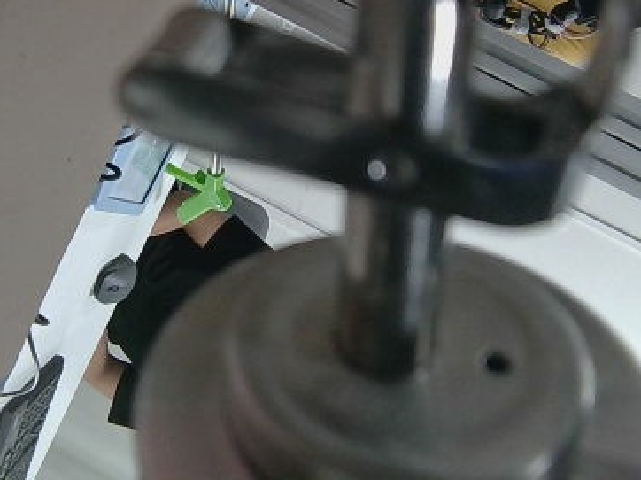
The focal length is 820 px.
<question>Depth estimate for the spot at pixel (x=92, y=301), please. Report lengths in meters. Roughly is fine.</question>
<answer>about 1.25 meters</answer>
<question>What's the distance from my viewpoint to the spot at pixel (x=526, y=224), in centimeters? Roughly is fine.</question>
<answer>about 12 centimeters</answer>
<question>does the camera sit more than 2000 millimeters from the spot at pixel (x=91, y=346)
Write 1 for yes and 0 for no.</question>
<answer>0</answer>
